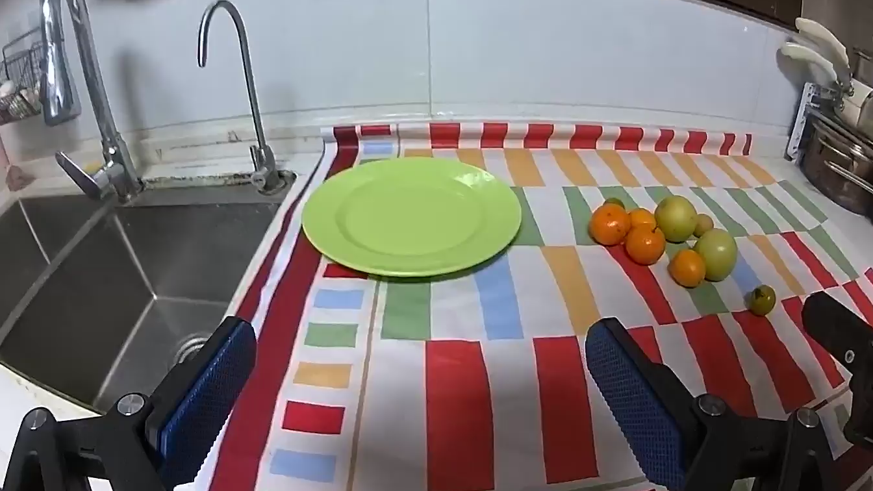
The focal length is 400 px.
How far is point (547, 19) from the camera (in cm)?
47.9
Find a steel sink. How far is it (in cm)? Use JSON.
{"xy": [102, 280], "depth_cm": 47.1}
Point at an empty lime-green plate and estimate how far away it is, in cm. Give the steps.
Pixel: (412, 218)
Endpoints: (301, 217), (522, 217)
Size in pixels = 522 − 301 = 221 px
Physical size ≈ 21.8 cm
Distance from the camera = focal length × physical size ÷ size in pixels = 400 × 21.8 ÷ 221 = 39.5 cm
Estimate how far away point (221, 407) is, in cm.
8.0
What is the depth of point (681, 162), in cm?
52.1
